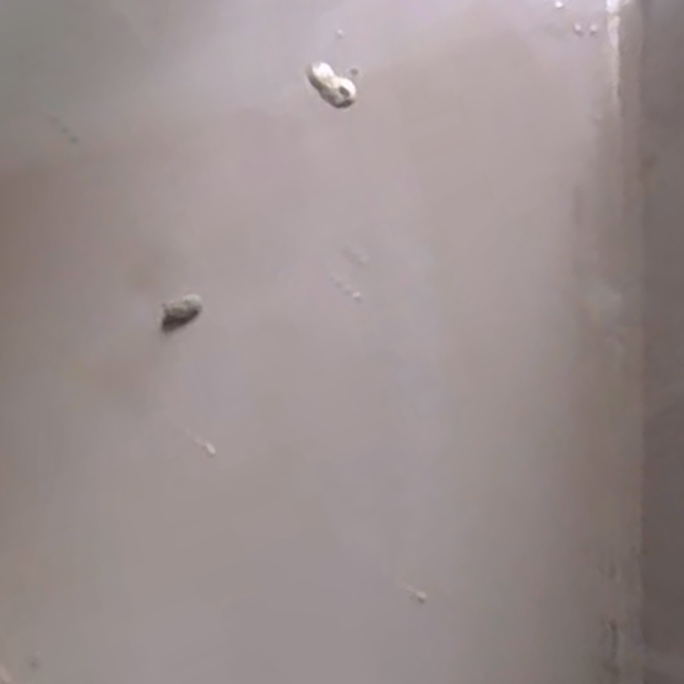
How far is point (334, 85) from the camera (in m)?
0.447
